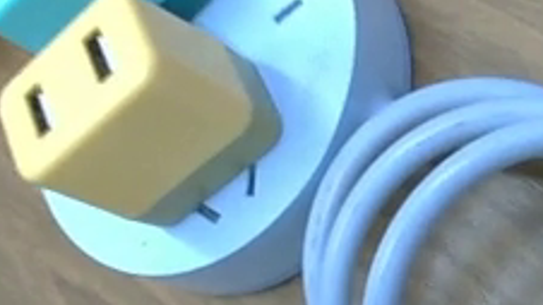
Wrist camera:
- Determine if the round white socket disc @ 323,3 sits right or left of the yellow plug @ 133,104 in the picture.
- right
- Compared with 1 inch, is the yellow plug @ 133,104 narrower?
- no
- In the wrist camera image, which vertical direction is the round white socket disc @ 323,3 from the yellow plug @ 133,104? Reply with down or up.
- up
